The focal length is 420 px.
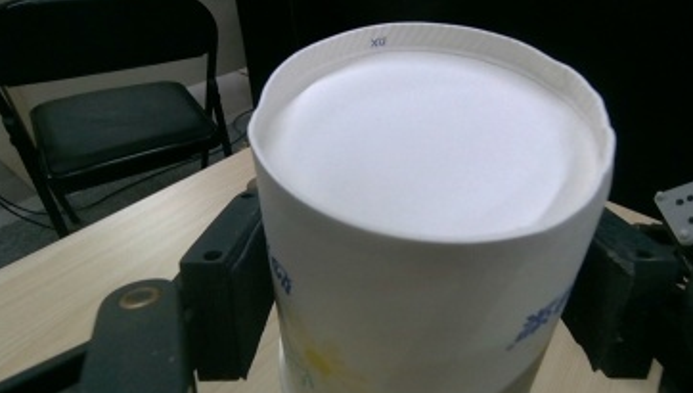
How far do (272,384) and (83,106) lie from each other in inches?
43.56

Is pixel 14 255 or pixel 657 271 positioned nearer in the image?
pixel 657 271

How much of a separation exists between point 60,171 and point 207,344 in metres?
1.051

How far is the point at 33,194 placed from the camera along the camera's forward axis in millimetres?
1528

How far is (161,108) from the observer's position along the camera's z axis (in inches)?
44.69

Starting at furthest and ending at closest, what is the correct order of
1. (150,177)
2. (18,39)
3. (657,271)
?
(150,177)
(18,39)
(657,271)

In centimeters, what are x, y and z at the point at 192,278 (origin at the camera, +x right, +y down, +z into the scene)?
(-2.5, 1.4, 7.0)

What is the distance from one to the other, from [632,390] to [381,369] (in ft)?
1.142

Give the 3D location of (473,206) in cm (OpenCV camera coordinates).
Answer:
(1.8, 0.1, 5.8)

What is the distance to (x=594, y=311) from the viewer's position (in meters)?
0.075

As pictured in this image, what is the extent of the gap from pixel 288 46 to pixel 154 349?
4.848ft

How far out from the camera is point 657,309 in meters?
0.067

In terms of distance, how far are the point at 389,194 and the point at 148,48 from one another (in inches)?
39.72

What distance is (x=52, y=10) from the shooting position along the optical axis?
2.601 feet

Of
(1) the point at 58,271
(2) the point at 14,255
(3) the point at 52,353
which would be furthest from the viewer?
(2) the point at 14,255

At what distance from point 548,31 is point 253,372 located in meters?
0.733

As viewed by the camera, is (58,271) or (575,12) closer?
(58,271)

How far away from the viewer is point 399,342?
6.1 centimetres

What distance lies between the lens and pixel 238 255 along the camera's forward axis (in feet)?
0.242

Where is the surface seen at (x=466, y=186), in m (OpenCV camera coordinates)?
(0.018, -0.001, 0.061)

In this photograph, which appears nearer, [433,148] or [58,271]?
[433,148]

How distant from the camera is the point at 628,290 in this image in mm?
66

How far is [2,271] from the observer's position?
1.288 ft
